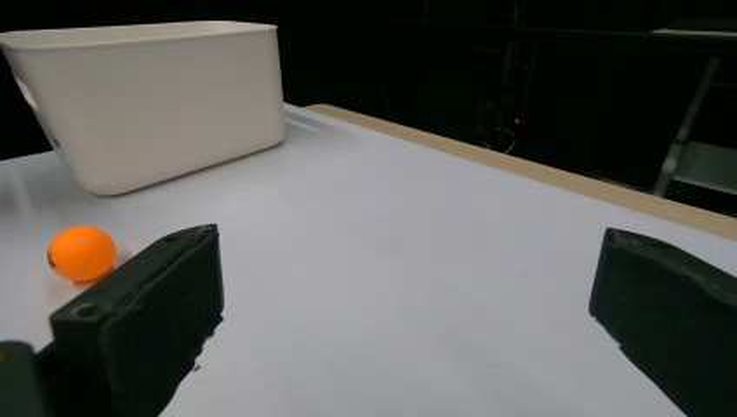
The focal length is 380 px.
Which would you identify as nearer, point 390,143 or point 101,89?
point 101,89

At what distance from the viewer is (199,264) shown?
0.255 feet

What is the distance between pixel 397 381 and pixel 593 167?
5.086ft

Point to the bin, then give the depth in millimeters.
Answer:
[157, 99], 380 millimeters

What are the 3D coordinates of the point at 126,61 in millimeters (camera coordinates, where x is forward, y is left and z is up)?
(348, 225, 136)

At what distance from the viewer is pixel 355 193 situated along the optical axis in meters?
0.396

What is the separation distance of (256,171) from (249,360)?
0.280 meters

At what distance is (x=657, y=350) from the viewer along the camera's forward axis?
7.2 cm

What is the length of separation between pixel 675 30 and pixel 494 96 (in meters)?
0.747

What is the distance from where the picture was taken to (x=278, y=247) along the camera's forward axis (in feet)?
1.036

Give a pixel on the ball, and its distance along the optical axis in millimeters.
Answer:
[82, 254], 264 millimeters

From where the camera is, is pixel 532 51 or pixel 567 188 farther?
pixel 532 51

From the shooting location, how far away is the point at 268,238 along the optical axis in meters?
0.326

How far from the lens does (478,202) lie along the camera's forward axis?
377mm

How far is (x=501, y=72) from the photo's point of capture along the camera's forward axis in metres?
1.699

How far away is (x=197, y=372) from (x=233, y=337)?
2.8cm

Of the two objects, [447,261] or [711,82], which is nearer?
[447,261]

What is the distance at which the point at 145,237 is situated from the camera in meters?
0.332

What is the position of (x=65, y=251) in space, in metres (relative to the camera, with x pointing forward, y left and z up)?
(0.260, 0.210, -0.030)
